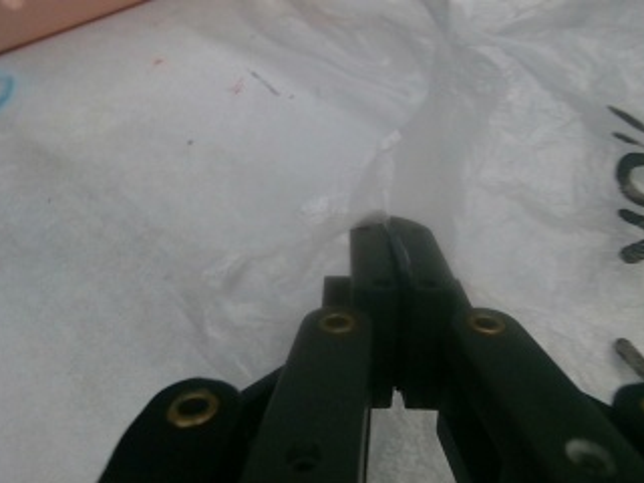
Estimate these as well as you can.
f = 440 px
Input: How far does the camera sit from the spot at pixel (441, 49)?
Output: about 21.1 cm
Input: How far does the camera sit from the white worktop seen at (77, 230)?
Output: about 15.3 cm
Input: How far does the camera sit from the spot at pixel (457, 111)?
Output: about 18.2 cm
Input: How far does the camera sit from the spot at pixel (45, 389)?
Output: about 12.2 cm
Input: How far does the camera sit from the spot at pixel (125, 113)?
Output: about 18.8 cm
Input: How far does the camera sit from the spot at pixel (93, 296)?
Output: about 13.8 cm
